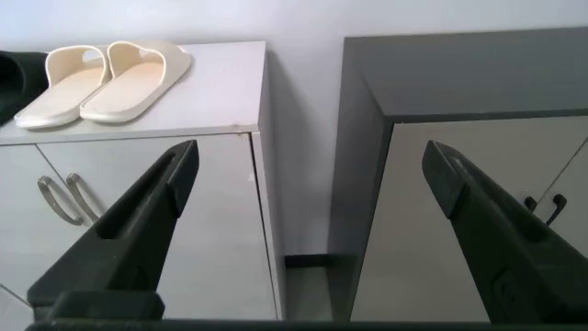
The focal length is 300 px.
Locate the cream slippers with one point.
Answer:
(101, 78)

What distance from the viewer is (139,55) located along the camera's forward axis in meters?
0.489

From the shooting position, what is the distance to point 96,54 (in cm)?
49.8
